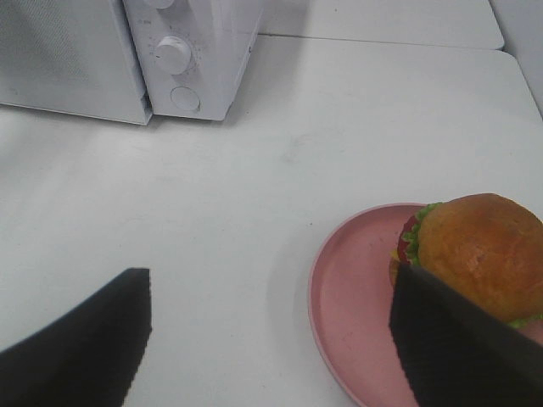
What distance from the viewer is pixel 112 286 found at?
4.03 inches

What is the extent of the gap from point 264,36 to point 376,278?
46.6 cm

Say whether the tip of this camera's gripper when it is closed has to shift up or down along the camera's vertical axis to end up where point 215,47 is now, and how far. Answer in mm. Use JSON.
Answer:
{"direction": "up", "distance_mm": 181}

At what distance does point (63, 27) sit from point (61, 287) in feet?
0.918

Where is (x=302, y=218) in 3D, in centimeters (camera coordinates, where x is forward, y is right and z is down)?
(45.0, 3.3, 3.3)

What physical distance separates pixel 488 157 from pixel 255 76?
329mm

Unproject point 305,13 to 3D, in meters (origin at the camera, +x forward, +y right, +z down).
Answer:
(0.746, 0.058, -0.303)

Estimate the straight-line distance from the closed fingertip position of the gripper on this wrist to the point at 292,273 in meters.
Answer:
0.291

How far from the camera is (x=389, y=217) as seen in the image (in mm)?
422

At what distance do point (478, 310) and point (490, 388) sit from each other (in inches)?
0.84

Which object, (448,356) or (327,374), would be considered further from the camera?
(327,374)

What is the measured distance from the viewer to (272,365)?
1.146ft

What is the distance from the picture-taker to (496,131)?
539 millimetres

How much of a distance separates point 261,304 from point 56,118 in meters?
0.384

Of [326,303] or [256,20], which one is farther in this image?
[256,20]

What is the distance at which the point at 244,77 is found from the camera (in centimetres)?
62.2

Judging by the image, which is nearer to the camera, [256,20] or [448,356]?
[448,356]

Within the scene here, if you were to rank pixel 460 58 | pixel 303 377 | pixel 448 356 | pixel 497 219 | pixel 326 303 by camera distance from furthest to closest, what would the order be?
pixel 460 58
pixel 326 303
pixel 303 377
pixel 497 219
pixel 448 356

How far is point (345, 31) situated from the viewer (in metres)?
0.703

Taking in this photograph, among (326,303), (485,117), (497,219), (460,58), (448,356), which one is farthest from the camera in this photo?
(460,58)

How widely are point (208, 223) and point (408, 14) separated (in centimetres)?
53.7

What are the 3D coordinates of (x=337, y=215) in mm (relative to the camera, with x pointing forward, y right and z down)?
(451, 70, 31)

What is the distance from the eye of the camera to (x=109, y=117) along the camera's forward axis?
0.559 m

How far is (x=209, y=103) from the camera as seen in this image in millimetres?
514

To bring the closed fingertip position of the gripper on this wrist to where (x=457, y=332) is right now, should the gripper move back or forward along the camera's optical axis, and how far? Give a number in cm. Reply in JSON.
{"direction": "back", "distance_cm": 3.5}

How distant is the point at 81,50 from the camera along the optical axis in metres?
0.487

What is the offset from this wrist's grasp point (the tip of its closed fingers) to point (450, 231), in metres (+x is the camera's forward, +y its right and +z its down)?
(0.184, 0.128, 0.000)
